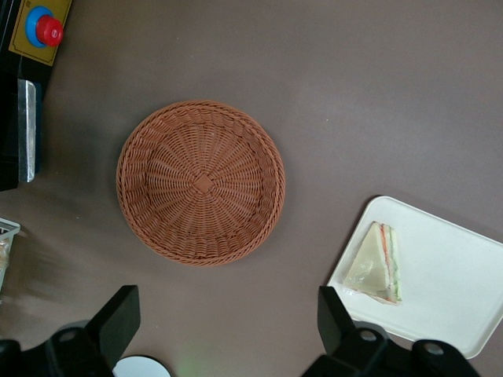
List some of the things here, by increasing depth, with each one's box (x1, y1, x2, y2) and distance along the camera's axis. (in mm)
1. red emergency stop button: [35, 15, 63, 47]; 450 mm
2. brown wicker basket: [116, 101, 285, 265]; 574 mm
3. white plastic basket: [0, 218, 20, 291]; 578 mm
4. wrapped sandwich: [343, 221, 402, 304]; 621 mm
5. white rectangular tray: [328, 196, 503, 358]; 628 mm

